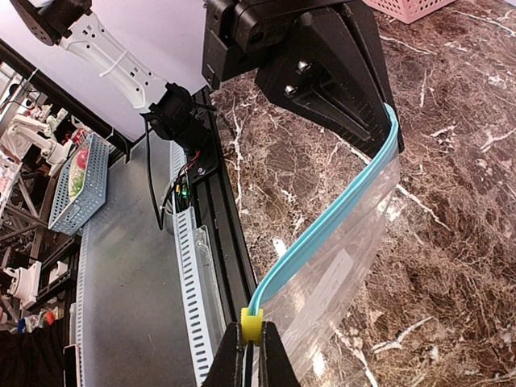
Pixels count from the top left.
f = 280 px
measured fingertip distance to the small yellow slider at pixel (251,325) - 6 millimeters
